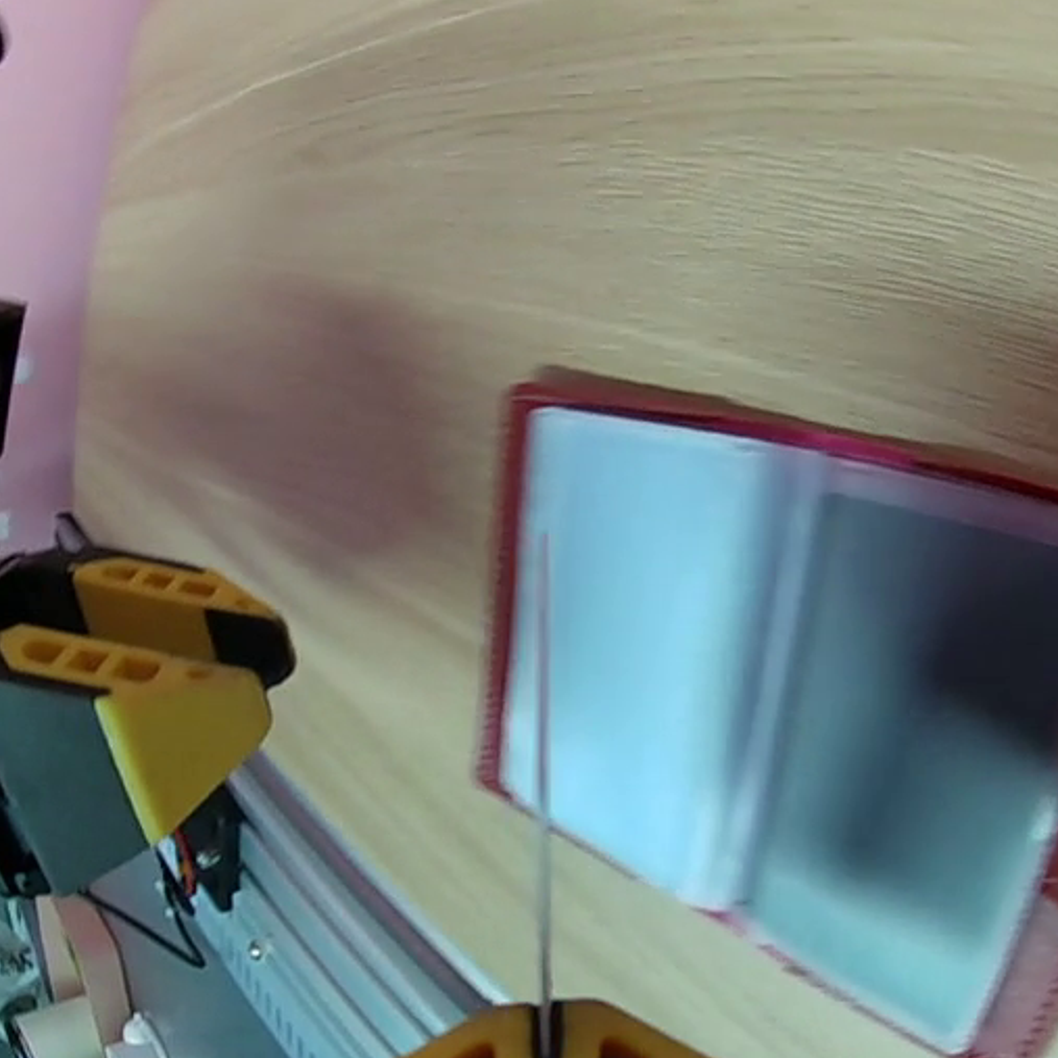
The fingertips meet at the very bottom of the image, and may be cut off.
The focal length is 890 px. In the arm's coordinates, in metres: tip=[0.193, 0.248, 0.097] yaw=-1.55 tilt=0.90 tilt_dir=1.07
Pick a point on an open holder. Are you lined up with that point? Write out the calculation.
Open holder: pixel (844, 746)
Spot straight below the gripper: (879, 860)
Gap right in the picture ≈ -0.009 m
Gap up in the picture ≈ 0.019 m
Picture right, in the arm's axes = (cos(yaw), sin(yaw)) = (cos(-1.55), sin(-1.55)) = (0.021, -1.000)
Picture up, in the arm's axes = (-sin(yaw), cos(yaw)) = (1.000, 0.021)
Move = gap right × picture right + gap up × picture up = -0.009 × (0.021, -1.000) + 0.019 × (1.000, 0.021) = (0.019, 0.009) m
Target = tip + move = (0.193, 0.248) + (0.019, 0.009) = (0.212, 0.257) m
Distance to move = √(0.019² + 0.009²) = 0.021 m
Lined up (within 0.02 m)? 0.021 ≥ 0.02, so no
